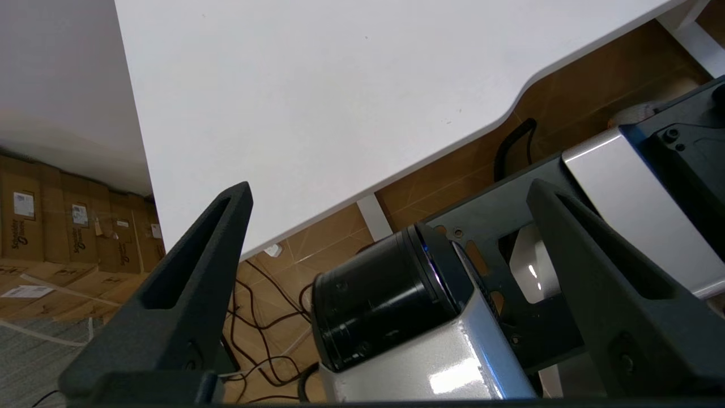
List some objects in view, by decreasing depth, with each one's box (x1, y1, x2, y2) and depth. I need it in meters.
1. brown cardboard box: [146, 202, 166, 261], 1.333 m
2. brown cardboard box: [129, 194, 165, 273], 1.326 m
3. brown cardboard box: [54, 274, 147, 321], 1.270 m
4. brown cardboard box: [109, 193, 142, 274], 1.170 m
5. brown cardboard box: [88, 182, 118, 272], 1.152 m
6. brown cardboard box: [10, 268, 138, 320], 1.118 m
7. brown cardboard box: [61, 173, 99, 269], 1.056 m
8. brown cardboard box: [0, 157, 44, 284], 0.878 m

